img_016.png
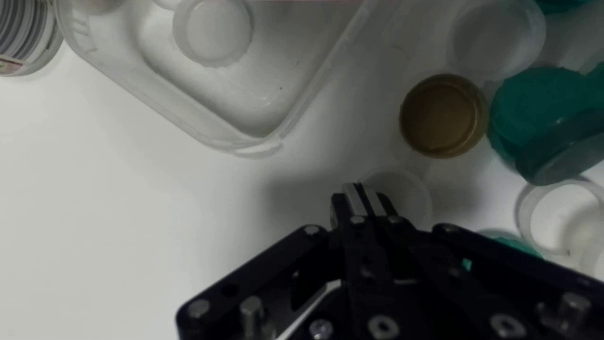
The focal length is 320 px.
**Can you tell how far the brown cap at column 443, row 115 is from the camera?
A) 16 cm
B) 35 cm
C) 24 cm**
A)

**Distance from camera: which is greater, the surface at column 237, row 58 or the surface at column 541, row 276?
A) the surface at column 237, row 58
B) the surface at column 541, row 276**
A)

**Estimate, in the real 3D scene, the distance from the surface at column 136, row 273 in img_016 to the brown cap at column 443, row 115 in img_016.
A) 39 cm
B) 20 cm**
B)

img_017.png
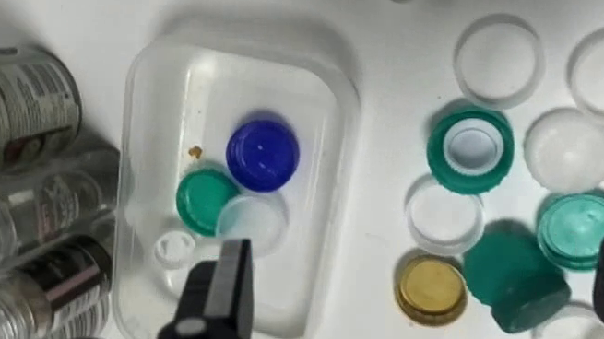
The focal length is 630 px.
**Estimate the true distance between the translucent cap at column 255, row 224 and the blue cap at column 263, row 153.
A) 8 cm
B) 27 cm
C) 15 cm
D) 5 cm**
D)

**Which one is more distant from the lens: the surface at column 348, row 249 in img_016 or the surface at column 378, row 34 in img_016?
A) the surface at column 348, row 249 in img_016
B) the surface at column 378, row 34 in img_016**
B)

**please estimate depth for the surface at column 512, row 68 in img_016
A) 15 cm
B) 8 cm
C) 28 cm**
A)

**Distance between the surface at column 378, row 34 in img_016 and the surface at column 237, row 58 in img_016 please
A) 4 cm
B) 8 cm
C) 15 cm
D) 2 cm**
B)

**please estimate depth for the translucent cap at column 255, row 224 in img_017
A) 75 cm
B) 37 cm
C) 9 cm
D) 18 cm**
B)

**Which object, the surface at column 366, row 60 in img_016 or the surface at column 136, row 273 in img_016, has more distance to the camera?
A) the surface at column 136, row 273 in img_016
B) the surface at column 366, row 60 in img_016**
A)

